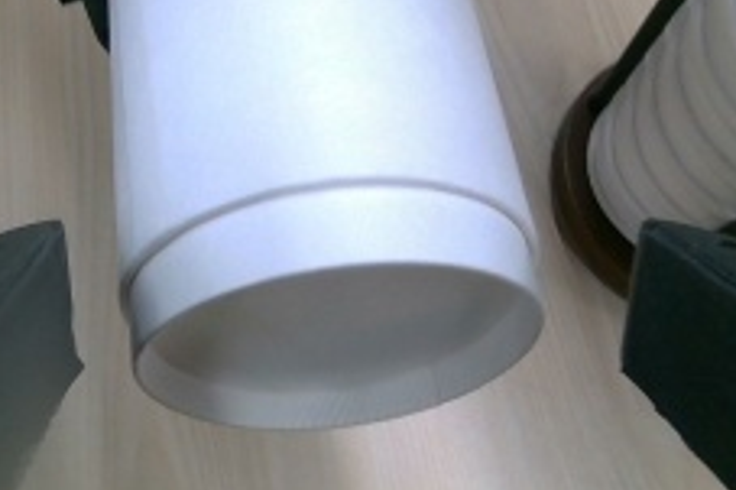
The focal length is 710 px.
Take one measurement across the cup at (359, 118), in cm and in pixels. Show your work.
True size: about 5.9 cm
Opposite edges: (114, 132), (500, 111)
Size in pixels = sqrt((500 - 114)^2 + (132 - 111)^2) = 387 px
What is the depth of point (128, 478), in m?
0.224
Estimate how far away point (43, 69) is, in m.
0.276
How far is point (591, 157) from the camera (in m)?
0.244
